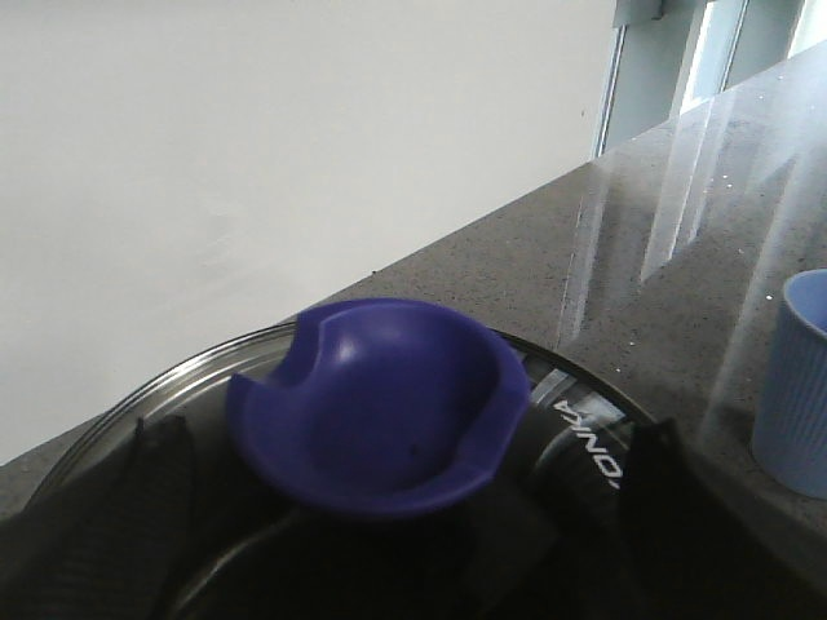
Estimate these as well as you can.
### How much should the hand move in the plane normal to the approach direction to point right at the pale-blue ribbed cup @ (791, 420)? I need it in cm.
right 19.9, then down 11.2

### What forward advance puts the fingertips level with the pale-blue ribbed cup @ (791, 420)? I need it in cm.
18.8

